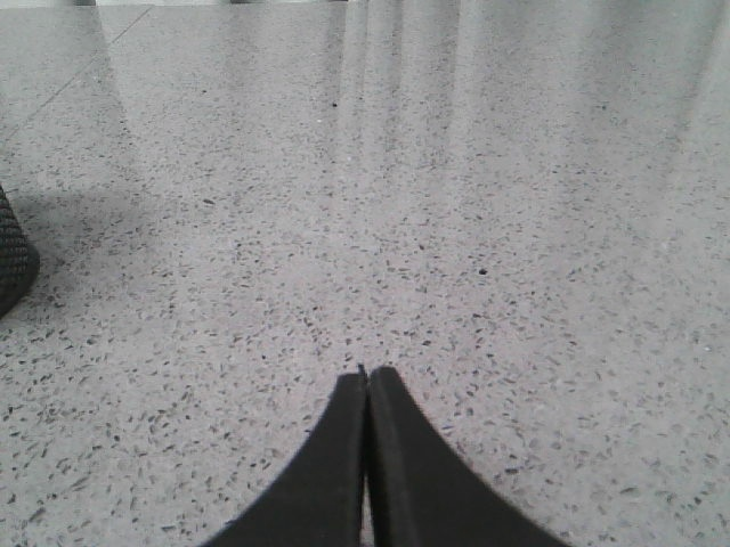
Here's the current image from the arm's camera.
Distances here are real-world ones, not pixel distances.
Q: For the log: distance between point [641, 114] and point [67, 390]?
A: Approximately 0.311 meters.
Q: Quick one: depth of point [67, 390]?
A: About 0.173 meters.
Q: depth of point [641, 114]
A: Depth: 0.318 meters.
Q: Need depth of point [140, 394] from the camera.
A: The camera is 0.171 meters from point [140, 394].
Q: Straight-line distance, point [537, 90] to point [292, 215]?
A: 0.194 meters
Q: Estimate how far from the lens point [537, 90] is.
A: About 0.351 meters.
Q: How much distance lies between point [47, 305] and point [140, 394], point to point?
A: Roughly 0.062 meters.
